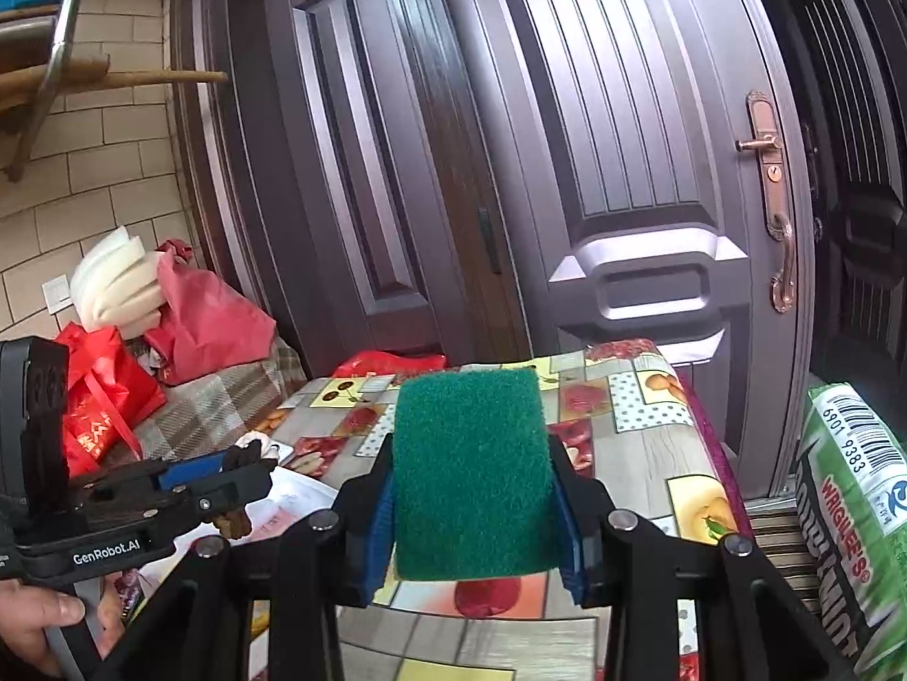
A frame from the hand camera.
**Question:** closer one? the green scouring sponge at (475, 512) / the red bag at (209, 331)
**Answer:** green scouring sponge

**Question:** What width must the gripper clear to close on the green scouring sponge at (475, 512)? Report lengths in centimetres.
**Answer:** 3.9

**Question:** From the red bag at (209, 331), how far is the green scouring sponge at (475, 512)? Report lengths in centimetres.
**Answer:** 90.9

